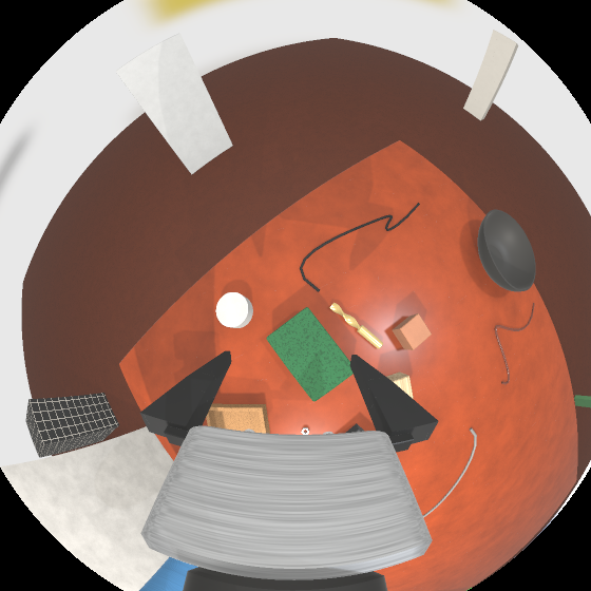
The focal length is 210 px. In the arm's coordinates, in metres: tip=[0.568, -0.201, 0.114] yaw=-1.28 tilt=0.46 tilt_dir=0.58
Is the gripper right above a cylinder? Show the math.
Cylinder: pixel (234, 310)
Spot straight below the gripper: (299, 354)
Offset right in the picture ~ -0.093 m
Offset up in the picture ~ 0.054 m
Picture right, in the arm's axes = (cos(yaw), sin(yaw)) = (cos(-1.28), sin(-1.28)) = (0.287, -0.958)
Picture up, in the arm's axes = (-sin(yaw), cos(yaw)) = (0.958, 0.287)
Move = offset right * picture right + offset up * picture up = -0.093 * (0.287, -0.958) + 0.054 * (0.958, 0.287) = (0.025, 0.105) m
Target = tip + move = (0.568, -0.201) + (0.025, 0.105) = (0.593, -0.096) m
Length of the move = sqrt(0.025**2 + 0.105**2) = 0.108 m
Lined up (within 0.02 m)? 0.108 >= 0.02, so no
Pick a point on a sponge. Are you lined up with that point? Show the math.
Sponge: pixel (310, 354)
Spot straight below the gripper: (299, 354)
Offset right in the picture ~ 0.014 m
Offset up in the picture ~ 0.000 m
Picture right, in the arm's axes = (cos(yaw), sin(yaw)) = (cos(-1.28), sin(-1.28)) = (0.287, -0.958)
Picture up, in the arm's axes = (-sin(yaw), cos(yaw)) = (0.958, 0.287)
Move = offset right * picture right + offset up * picture up = 0.014 * (0.287, -0.958) + 0.000 * (0.958, 0.287) = (0.004, -0.013) m
Target = tip + move = (0.568, -0.201) + (0.004, -0.013) = (0.572, -0.214) m
Length of the move = sqrt(0.004**2 + (-0.013)**2) = 0.014 m
Lined up (within 0.02 m)? 0.014 < 0.02, so yes
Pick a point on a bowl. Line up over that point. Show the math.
Bowl: pixel (506, 252)
Spot straight below the gripper: (299, 354)
Offset right in the picture ~ 0.401 m
Offset up in the picture ~ 0.165 m
Picture right, in the arm's axes = (cos(yaw), sin(yaw)) = (cos(-1.28), sin(-1.28)) = (0.287, -0.958)
Picture up, in the arm's axes = (-sin(yaw), cos(yaw)) = (0.958, 0.287)
Move = offset right * picture right + offset up * picture up = 0.401 * (0.287, -0.958) + 0.165 * (0.958, 0.287) = (0.273, -0.337) m
Target = tip + move = (0.568, -0.201) + (0.273, -0.337) = (0.841, -0.538) m
Length of the move = sqrt(0.273**2 + (-0.337)**2) = 0.434 m
Lined up before moving (within 0.02 m)? 0.434 >= 0.02, so no
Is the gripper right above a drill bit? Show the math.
Drill bit: pixel (360, 328)
Spot straight below the gripper: (299, 354)
Offset right in the picture ~ 0.079 m
Offset up in the picture ~ 0.033 m
Picture right, in the arm's axes = (cos(yaw), sin(yaw)) = (cos(-1.28), sin(-1.28)) = (0.287, -0.958)
Picture up, in the arm's axes = (-sin(yaw), cos(yaw)) = (0.958, 0.287)
Move = offset right * picture right + offset up * picture up = 0.079 * (0.287, -0.958) + 0.033 * (0.958, 0.287) = (0.054, -0.066) m
Target = tip + move = (0.568, -0.201) + (0.054, -0.066) = (0.622, -0.267) m
Length of the move = sqrt(0.054**2 + (-0.066)**2) = 0.085 m
Lined up (within 0.02 m)? 0.085 >= 0.02, so no
